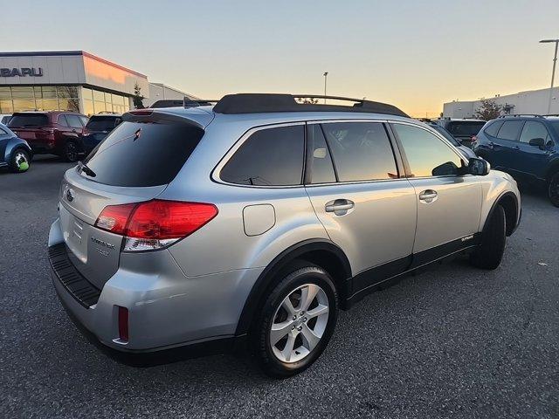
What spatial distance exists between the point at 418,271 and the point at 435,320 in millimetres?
429

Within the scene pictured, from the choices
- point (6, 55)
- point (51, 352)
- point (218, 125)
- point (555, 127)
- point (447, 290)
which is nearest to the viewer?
point (218, 125)

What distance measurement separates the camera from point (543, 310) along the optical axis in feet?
11.9

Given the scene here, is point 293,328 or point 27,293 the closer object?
point 293,328

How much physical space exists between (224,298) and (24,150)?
1209cm

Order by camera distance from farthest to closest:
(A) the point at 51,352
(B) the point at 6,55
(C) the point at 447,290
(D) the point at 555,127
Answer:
(B) the point at 6,55, (D) the point at 555,127, (C) the point at 447,290, (A) the point at 51,352

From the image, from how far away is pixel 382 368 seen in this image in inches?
108

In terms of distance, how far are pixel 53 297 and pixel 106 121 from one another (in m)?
11.8

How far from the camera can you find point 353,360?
285 cm

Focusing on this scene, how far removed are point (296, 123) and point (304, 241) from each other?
790mm

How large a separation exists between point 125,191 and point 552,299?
3.88m

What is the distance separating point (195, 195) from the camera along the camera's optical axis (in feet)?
6.95

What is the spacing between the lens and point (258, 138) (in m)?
2.48

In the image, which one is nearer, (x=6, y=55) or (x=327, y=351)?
(x=327, y=351)

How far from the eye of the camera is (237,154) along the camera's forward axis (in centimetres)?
235

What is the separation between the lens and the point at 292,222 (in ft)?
8.02

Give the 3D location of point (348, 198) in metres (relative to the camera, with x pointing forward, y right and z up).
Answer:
(2.79, 0.47, 0.07)

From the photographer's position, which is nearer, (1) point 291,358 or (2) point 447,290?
(1) point 291,358

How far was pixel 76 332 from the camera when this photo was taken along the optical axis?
3086 millimetres

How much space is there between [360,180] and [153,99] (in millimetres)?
60019

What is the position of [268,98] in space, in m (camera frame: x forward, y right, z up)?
(2.71, -0.07, 0.73)

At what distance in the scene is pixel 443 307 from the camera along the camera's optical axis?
3672 millimetres

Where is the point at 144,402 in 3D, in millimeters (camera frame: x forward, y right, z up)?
(2395, -787, -1128)
